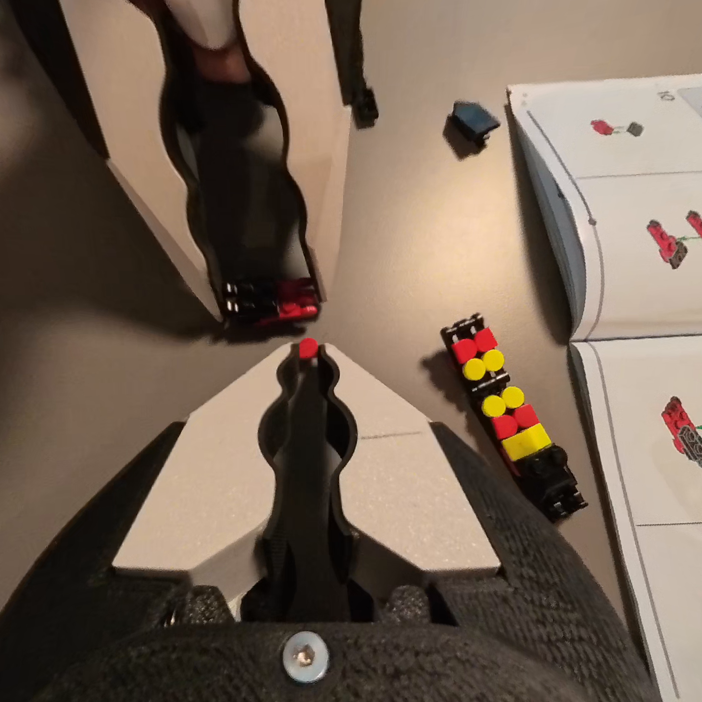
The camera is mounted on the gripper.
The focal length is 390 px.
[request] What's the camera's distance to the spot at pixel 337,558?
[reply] Approximately 130 millimetres
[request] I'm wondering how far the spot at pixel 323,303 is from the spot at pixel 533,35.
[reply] Approximately 185 millimetres
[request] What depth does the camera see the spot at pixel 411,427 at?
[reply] Approximately 95 millimetres
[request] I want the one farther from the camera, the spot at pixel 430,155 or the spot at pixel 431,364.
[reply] The spot at pixel 430,155
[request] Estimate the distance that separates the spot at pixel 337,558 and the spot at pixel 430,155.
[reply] Approximately 180 millimetres
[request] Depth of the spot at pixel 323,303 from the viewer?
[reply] Approximately 168 millimetres
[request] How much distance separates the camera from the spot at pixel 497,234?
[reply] Approximately 187 millimetres
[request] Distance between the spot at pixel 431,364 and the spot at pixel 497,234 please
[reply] Approximately 69 millimetres
